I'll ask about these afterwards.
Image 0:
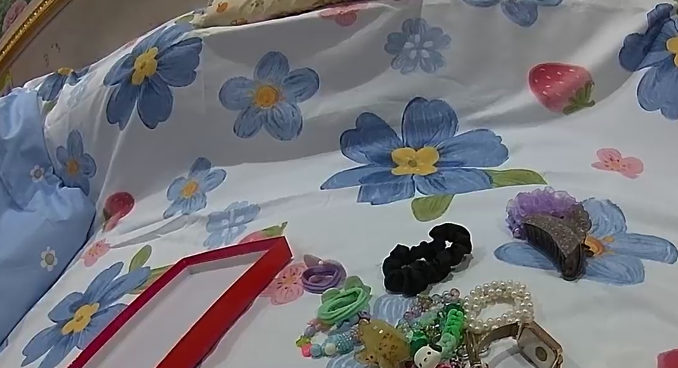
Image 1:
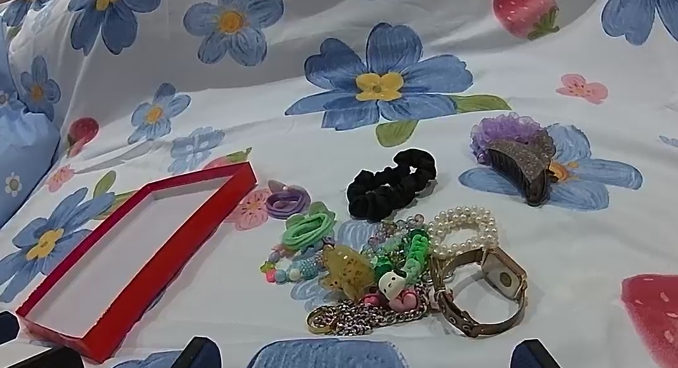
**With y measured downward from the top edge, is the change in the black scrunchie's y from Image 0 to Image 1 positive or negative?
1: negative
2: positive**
1

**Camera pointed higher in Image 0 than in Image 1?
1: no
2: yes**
2

